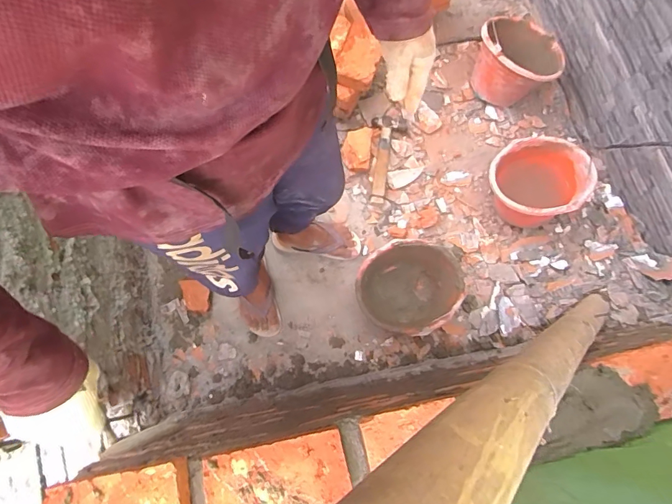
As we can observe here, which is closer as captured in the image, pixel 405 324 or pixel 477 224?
pixel 405 324

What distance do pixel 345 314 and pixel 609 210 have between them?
0.806m

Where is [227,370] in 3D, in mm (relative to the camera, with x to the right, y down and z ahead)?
(-293, 317, 1143)

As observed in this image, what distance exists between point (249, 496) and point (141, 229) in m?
0.395

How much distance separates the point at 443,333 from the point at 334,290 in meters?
0.316

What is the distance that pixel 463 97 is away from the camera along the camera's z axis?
1.396m

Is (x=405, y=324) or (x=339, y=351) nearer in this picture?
(x=405, y=324)

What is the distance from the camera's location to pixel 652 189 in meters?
1.178

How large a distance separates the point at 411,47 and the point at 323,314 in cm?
81.1

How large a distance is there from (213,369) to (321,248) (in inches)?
17.29

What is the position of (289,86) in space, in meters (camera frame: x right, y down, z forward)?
(-0.033, -0.116, 0.292)

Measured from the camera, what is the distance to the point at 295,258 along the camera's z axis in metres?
1.225

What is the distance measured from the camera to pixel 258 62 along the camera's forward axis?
258 millimetres

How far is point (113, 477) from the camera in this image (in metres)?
0.575

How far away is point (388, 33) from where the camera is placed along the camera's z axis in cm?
50.2

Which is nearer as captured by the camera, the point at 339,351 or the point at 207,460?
the point at 207,460

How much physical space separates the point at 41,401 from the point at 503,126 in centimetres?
135.9

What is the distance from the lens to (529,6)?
4.841 feet

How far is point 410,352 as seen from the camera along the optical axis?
117.5cm

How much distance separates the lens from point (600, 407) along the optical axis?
66.9 cm

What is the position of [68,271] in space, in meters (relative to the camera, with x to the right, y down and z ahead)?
(-0.492, 0.036, 0.750)

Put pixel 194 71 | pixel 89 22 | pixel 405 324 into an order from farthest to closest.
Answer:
pixel 405 324 → pixel 194 71 → pixel 89 22

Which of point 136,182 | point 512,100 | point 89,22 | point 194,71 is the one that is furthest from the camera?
point 512,100
